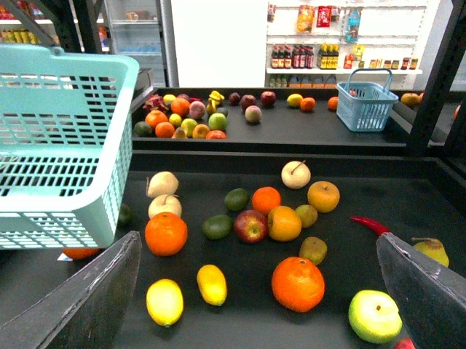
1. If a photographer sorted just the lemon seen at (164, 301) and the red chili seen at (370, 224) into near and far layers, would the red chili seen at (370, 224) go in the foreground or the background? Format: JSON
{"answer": "the background"}
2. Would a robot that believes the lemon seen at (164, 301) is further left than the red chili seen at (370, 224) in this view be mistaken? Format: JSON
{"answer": "no"}
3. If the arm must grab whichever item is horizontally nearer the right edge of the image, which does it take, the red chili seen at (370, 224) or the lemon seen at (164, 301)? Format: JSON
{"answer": "the red chili"}
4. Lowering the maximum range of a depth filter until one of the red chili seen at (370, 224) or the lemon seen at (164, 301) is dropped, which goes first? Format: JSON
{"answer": "the red chili"}
